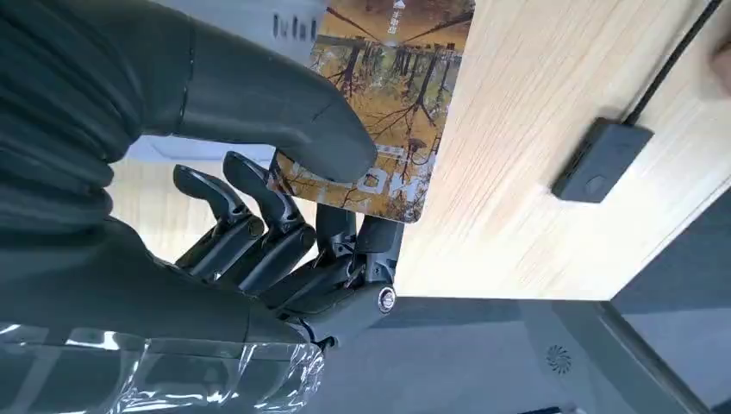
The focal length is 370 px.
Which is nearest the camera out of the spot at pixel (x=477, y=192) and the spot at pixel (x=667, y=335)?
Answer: the spot at pixel (x=477, y=192)
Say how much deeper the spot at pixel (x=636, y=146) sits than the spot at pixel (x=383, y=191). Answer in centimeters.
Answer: 16.8 centimeters
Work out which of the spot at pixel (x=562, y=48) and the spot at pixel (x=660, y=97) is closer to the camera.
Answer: the spot at pixel (x=562, y=48)
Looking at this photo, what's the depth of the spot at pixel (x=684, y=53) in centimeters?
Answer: 26.2 centimeters
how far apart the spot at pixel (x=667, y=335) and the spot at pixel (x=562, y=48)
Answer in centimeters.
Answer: 360.2 centimeters
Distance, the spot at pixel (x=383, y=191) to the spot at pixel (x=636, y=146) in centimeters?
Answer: 26.9 centimeters
